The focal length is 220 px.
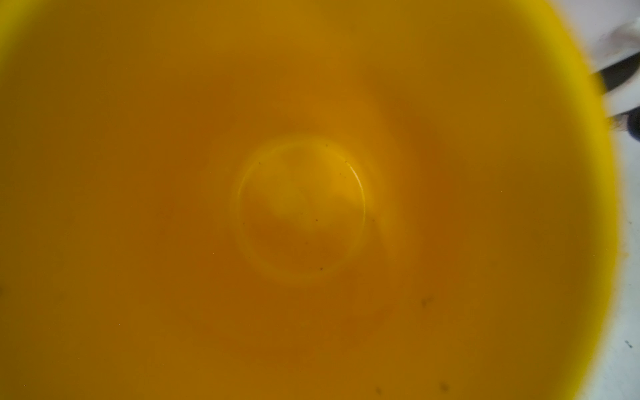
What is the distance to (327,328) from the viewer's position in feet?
0.246

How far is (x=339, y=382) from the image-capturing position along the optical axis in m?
0.059

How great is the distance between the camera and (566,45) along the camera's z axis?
0.038 metres

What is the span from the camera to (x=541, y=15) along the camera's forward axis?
0.038 metres

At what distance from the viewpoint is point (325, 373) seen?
0.062 metres

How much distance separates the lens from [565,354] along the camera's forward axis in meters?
0.037

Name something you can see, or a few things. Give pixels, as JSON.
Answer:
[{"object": "yellow cup", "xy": [301, 214]}]

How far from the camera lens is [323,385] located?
0.062 metres
